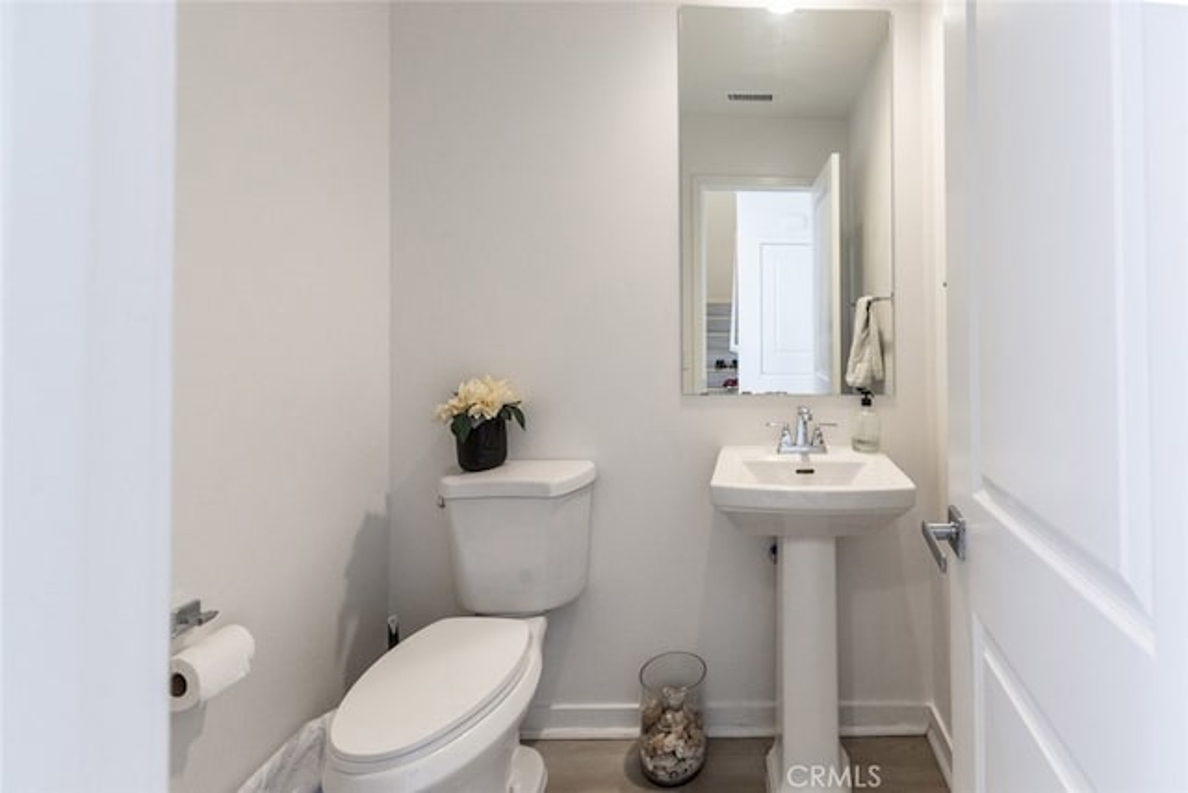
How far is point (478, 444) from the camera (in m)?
1.505
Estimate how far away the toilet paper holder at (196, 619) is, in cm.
91.3
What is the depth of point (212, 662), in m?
0.906
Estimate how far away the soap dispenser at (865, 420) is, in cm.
155.4
